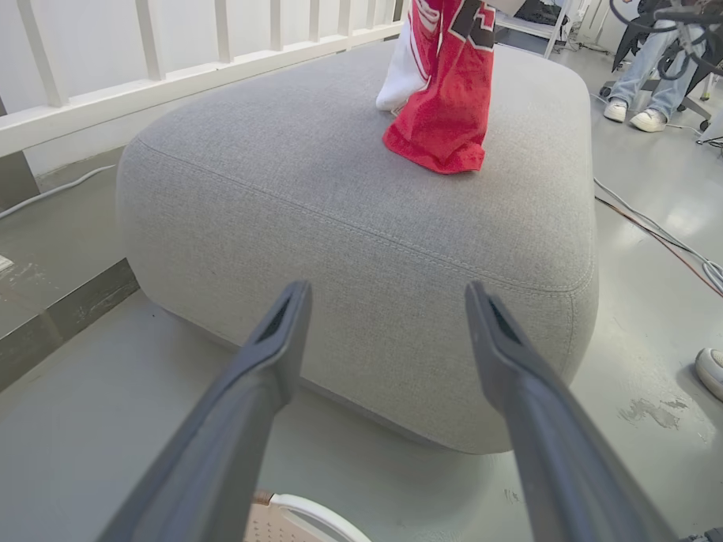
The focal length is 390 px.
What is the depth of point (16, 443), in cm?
43.8
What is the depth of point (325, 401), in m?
0.552
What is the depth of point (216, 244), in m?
0.385
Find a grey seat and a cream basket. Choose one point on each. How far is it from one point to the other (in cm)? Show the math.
Grey seat: pixel (344, 182), depth ≈ 36.4 cm
Cream basket: pixel (312, 521), depth ≈ 34.2 cm
Gap across the image ≈ 31.2 cm
Depth gap = 36.4 − 34.2 = 2.2 cm
Distance = √(gap across the image² + depth gap²) = √(31.2² + 2.2²) = 31.3 cm
